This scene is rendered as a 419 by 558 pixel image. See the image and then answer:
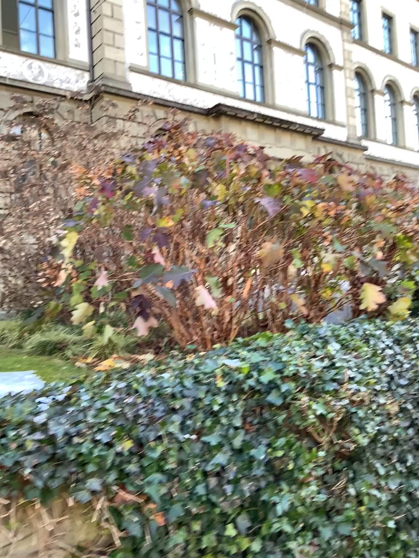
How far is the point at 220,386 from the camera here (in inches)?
84.1

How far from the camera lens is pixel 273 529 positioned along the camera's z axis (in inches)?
75.9

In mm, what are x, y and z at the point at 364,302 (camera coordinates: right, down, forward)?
(1213, 234, 3611)

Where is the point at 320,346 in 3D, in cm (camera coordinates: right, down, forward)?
(61, 40, 250)

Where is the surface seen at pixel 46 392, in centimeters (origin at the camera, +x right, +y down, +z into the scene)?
(-69, 50, 195)

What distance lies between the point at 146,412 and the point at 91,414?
0.23m

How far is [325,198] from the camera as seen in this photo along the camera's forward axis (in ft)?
12.2

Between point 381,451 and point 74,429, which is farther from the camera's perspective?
point 381,451

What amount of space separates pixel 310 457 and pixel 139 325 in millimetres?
1259

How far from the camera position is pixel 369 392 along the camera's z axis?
96.2 inches

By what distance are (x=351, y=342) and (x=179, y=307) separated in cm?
117

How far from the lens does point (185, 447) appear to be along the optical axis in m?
1.87

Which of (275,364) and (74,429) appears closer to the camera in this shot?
(74,429)

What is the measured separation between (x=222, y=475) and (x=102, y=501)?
48 centimetres

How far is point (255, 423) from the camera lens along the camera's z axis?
82.0 inches

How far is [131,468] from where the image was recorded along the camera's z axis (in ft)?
5.67

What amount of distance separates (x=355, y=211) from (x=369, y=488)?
2149 mm

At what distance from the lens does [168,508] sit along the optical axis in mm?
1746

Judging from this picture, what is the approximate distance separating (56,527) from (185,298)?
178 centimetres

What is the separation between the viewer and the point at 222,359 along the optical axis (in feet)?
7.70
